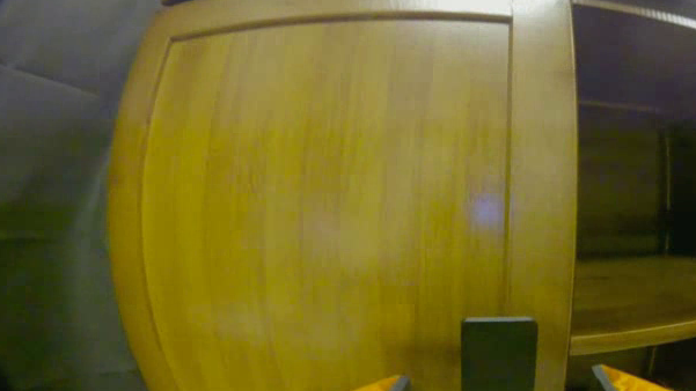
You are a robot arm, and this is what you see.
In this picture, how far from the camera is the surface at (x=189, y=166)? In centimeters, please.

19.3 centimeters

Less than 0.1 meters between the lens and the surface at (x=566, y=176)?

No

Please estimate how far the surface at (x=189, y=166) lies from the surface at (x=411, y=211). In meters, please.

0.124 meters

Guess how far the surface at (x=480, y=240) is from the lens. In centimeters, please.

16.0 centimeters

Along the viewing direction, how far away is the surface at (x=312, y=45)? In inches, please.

7.0 inches

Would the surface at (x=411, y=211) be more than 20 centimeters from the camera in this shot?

No

